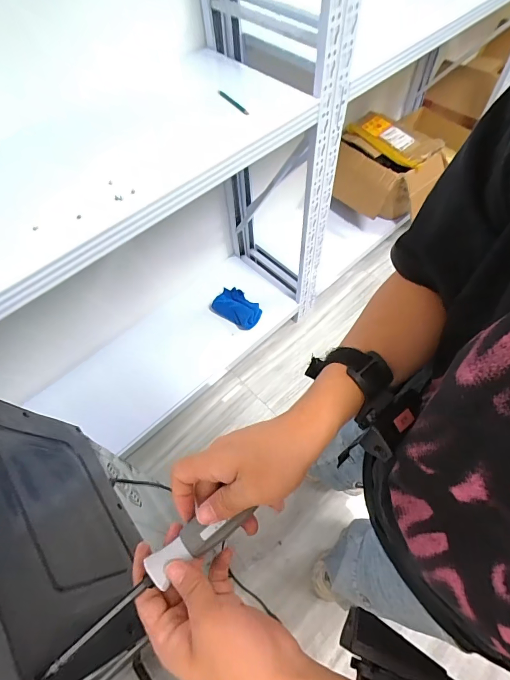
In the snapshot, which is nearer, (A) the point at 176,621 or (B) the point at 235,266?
(A) the point at 176,621

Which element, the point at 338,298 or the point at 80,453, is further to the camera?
the point at 338,298

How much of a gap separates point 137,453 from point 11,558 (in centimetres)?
98.5

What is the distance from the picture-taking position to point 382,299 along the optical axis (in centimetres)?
35.3

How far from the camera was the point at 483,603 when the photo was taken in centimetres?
24.2

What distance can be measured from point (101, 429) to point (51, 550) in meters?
1.09

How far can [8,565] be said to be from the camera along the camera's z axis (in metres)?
0.30

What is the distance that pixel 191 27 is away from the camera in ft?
3.29

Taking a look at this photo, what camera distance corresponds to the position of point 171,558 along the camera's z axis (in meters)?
0.28

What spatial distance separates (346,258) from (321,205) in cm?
58.8

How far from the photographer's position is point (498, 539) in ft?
0.78

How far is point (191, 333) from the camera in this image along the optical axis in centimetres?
156.5

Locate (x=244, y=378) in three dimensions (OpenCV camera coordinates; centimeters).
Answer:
(-4.3, 15.5, 145.3)

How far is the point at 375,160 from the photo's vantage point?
1504mm

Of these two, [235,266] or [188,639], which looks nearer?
[188,639]

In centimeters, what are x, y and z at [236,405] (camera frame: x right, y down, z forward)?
(-7.4, 25.5, 142.2)

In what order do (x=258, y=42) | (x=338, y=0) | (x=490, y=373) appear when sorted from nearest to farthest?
(x=490, y=373)
(x=338, y=0)
(x=258, y=42)

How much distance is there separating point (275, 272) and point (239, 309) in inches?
11.34

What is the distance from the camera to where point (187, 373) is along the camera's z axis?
1.56m

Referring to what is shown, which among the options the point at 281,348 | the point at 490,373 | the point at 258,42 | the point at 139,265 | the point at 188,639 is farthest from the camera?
the point at 281,348

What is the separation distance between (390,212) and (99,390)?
4.699ft

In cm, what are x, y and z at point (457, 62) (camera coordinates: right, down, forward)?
(92.9, -127.5, 166.9)

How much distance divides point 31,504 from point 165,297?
1.15m
